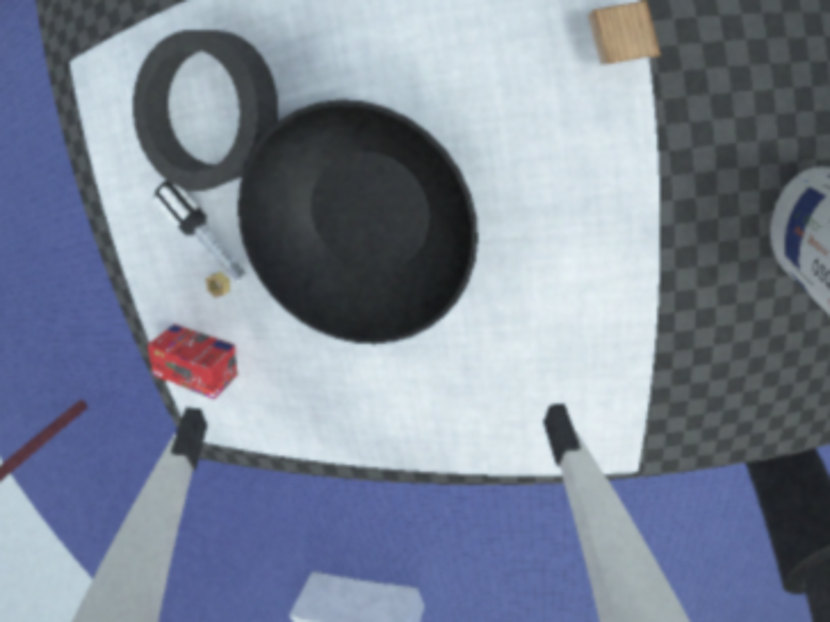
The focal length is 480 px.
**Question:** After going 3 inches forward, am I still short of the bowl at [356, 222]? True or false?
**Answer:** True

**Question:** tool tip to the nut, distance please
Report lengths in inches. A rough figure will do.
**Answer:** 9 inches

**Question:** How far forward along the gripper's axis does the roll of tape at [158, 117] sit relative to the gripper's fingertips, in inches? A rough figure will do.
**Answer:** 8 inches

